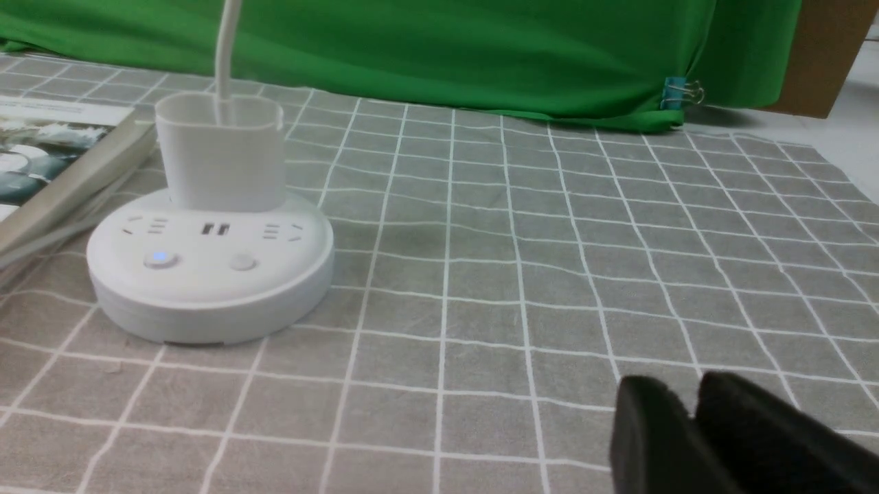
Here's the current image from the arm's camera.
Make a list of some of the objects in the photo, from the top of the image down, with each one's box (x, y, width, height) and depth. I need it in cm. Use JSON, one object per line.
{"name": "green cloth", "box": [0, 0, 790, 132], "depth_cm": 63.1}
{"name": "brown cardboard box", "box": [762, 0, 117, 118], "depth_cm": 68.9}
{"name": "white power adapter", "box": [87, 0, 247, 344], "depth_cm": 34.8}
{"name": "blue binder clip", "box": [660, 77, 45, 33], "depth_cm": 64.0}
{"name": "white round power strip", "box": [87, 189, 247, 155], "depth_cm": 33.0}

